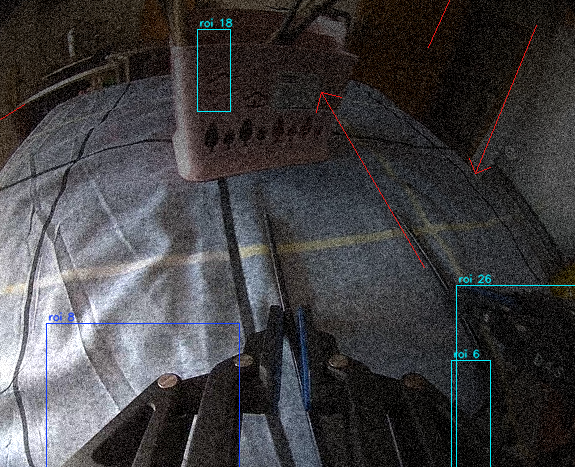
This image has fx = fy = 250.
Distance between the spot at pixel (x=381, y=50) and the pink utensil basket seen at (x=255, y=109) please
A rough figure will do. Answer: 146 cm
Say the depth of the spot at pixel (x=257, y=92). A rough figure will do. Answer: 16 cm
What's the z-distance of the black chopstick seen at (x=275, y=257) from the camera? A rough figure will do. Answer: 15 cm
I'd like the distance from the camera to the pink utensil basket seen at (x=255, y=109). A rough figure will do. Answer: 17 cm
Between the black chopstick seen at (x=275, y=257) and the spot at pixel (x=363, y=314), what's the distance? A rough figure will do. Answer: 6 cm
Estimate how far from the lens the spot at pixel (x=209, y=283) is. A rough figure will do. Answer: 13 cm
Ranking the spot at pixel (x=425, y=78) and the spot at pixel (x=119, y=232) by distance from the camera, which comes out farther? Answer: The spot at pixel (x=425, y=78)
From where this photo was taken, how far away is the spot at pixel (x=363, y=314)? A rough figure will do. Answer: 14 cm
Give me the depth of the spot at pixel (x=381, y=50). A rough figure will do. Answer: 107 cm
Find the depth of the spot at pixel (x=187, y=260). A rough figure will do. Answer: 14 cm
